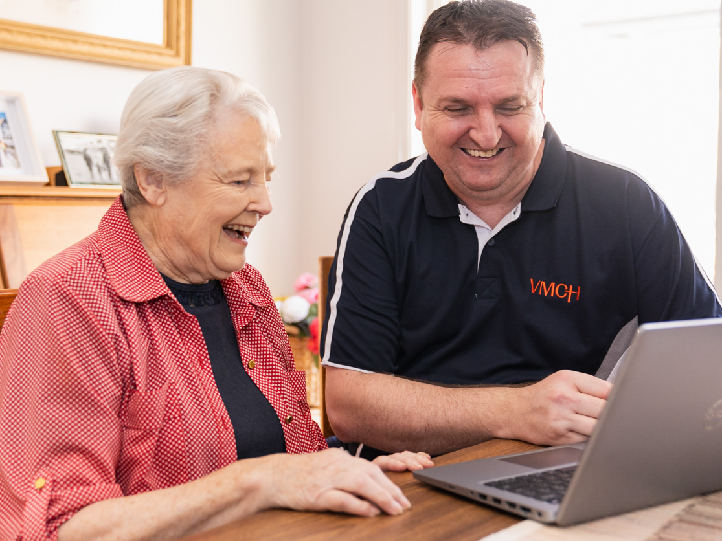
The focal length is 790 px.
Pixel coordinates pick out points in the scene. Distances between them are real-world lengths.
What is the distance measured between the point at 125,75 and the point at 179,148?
180 cm

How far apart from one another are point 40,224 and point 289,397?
123 centimetres

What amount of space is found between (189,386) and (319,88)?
2.56 meters

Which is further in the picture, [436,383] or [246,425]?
[436,383]

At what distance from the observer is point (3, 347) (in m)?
1.02

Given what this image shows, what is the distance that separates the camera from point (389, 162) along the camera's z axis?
3.29 meters

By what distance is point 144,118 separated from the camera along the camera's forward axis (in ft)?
3.95

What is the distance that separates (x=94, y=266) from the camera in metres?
1.06

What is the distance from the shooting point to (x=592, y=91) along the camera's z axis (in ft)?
9.25

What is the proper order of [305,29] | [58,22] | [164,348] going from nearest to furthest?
[164,348] → [58,22] → [305,29]

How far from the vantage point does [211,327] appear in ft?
4.17

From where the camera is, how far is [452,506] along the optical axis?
85cm

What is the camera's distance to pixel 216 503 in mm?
887

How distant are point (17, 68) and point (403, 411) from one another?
1.86 metres

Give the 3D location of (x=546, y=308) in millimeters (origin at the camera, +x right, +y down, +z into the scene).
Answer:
(348, 71, 1491)

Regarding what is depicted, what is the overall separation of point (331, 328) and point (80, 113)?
5.28ft

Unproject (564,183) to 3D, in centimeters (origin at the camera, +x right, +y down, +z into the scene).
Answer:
(40, -17, 156)

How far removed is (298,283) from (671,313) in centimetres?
174

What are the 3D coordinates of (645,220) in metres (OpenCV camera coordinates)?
(0.54, -0.09, 1.51)

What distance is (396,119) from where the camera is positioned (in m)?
3.24

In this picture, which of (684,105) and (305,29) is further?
(305,29)

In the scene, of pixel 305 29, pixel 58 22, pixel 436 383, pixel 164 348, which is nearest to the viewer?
pixel 164 348

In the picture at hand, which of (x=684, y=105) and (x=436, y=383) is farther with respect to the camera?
(x=684, y=105)
